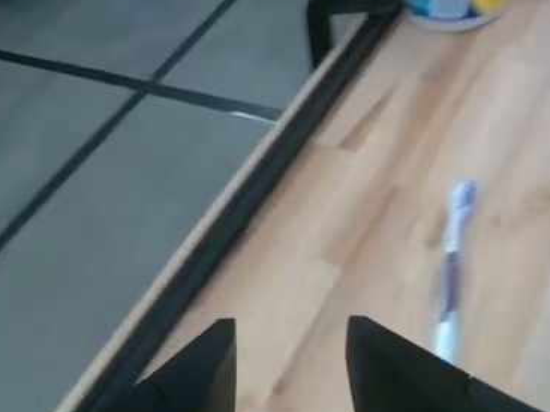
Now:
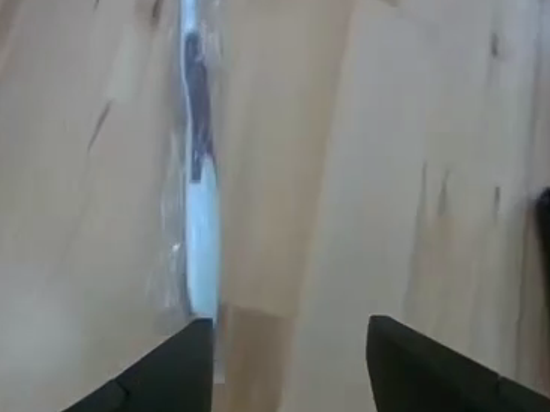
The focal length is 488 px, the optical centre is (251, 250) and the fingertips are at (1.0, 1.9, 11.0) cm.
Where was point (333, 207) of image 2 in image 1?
[537, 349]
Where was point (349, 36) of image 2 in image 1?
out of view
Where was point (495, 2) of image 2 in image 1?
out of view
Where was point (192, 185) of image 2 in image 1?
[440, 323]
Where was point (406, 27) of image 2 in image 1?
out of view
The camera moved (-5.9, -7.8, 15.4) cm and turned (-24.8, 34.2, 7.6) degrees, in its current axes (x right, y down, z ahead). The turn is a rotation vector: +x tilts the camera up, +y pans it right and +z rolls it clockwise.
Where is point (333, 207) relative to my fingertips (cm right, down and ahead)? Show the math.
Match in image 1: (537, 349)
Lens distortion: small
With the camera's turn undone = (537, 349) rotated by (24.8, -34.2, -7.6) degrees = (213, 114)
Parallax in x = 213 − 333 = -120 px
Pixels from centre = 213 − 251 = -38 px
Depth = (focal length × move right − pixels from centre × move ahead) ÷ parallax = (488 × (-5.9) − (-38) × 15.4) ÷ (-120) = (-2879.2 − (-585.2)) ÷ (-120) = -2294 ÷ (-120) = 19.1 cm
Right of the camera = (x − centre x) × depth ÷ focal length = (333 − 251) × 19.1 ÷ 488 = 3.2 cm
Down from the camera = (y − centre y) × depth ÷ focal length = (207 − 250) × 19.1 ÷ 488 = -1.7 cm
From the fingertips = (right, down, depth) − fingertips = (3.2, -1.7, 19.1) − (1.0, 1.9, 11.0) = (2.2, -3.6, 8.1) cm
Between the fingers? no
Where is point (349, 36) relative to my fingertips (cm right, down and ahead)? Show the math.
Match in image 1: out of view, so can't triangulate
Depth by eye ≈ 20.9 cm
Right of the camera = (x − centre x) × depth ÷ focal length = (349 − 251) × 20.9 ÷ 488 = 4.2 cm
Down from the camera = (y − centre y) × depth ÷ focal length = (36 − 250) × 20.9 ÷ 488 = -9.2 cm
From the fingertips = (right, down, depth) − fingertips = (4.2, -9.2, 20.9) − (1.0, 1.9, 11.0) = (3.2, -11.1, 9.9) cm
Between the fingers? no
